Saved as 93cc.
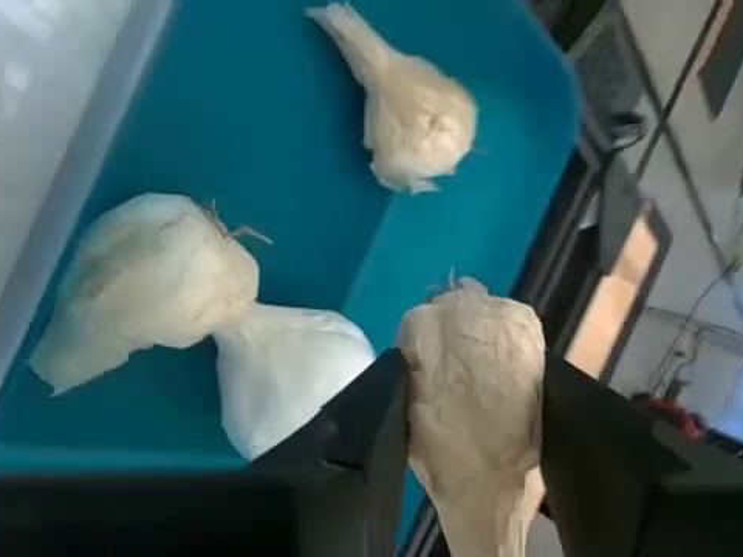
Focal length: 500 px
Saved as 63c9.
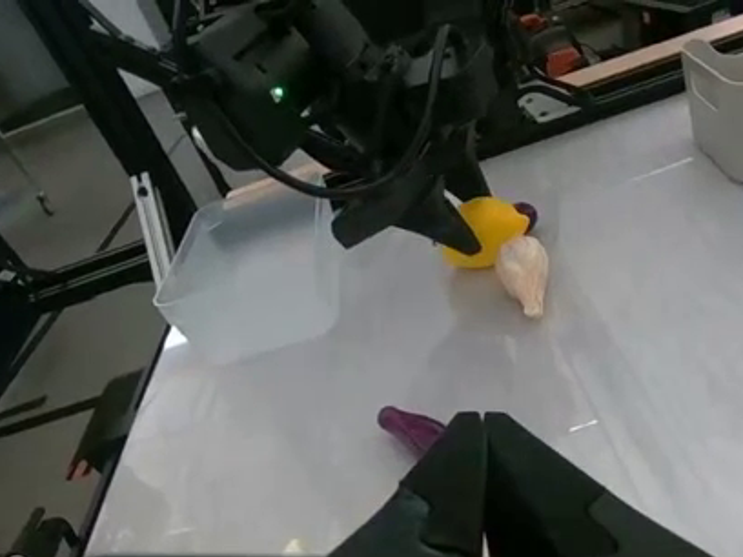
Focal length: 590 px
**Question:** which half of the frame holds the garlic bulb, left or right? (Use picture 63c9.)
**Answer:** right

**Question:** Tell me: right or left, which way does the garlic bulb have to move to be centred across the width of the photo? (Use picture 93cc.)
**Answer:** right

